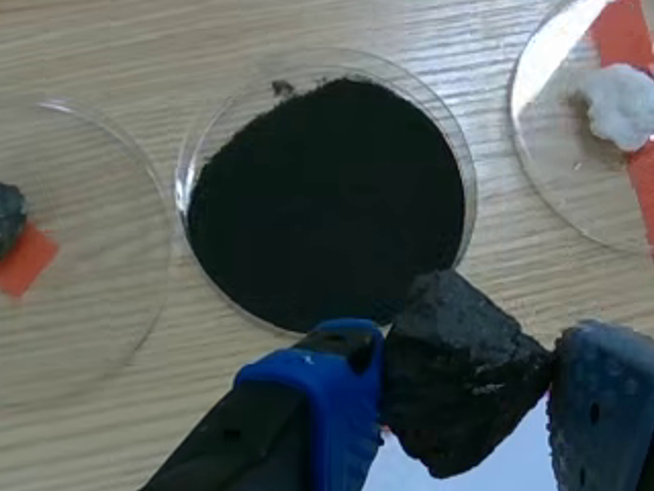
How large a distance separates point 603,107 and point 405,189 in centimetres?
6.8

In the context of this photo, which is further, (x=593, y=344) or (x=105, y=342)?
(x=105, y=342)

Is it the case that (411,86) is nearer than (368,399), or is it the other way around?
(368,399)

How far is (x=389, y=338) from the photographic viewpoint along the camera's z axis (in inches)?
5.43

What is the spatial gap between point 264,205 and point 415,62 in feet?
0.226

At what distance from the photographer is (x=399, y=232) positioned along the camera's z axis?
247 millimetres

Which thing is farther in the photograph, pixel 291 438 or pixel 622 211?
pixel 622 211

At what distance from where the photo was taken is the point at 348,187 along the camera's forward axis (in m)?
0.250

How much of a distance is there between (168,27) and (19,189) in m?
0.068

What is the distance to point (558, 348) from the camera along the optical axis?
139mm

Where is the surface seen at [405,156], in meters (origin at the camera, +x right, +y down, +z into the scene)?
(0.025, -0.027, 0.254)

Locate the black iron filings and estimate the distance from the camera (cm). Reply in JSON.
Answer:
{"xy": [321, 203], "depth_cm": 24.8}

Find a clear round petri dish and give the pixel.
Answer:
(187,191)

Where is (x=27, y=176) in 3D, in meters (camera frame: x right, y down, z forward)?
(-0.088, -0.019, 0.247)

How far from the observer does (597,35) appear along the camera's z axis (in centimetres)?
27.2

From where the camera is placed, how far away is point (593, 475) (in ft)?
0.408

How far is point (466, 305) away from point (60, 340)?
0.141 m

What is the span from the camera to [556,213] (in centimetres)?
25.5

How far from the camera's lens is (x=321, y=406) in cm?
11.3
